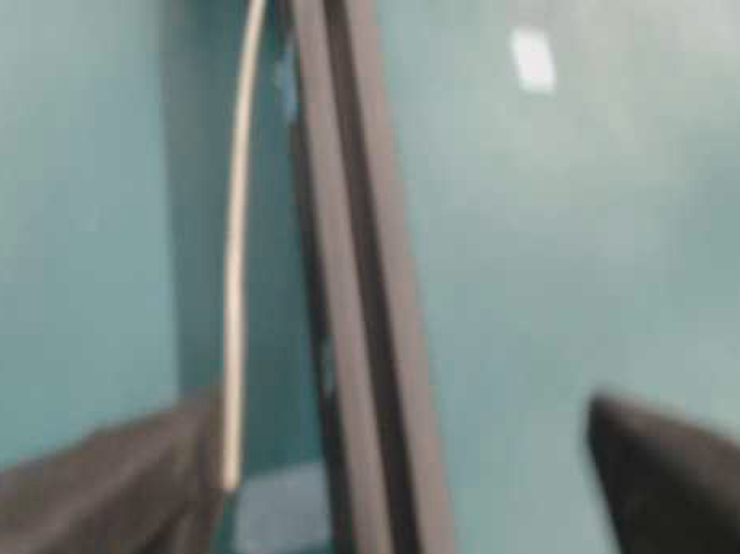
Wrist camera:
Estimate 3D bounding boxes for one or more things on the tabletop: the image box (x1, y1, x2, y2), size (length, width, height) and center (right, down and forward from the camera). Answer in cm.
white tape piece: [274, 39, 299, 124], [1.9, 0.3, 2.9], [-2.1, -4.0, 25.5] cm

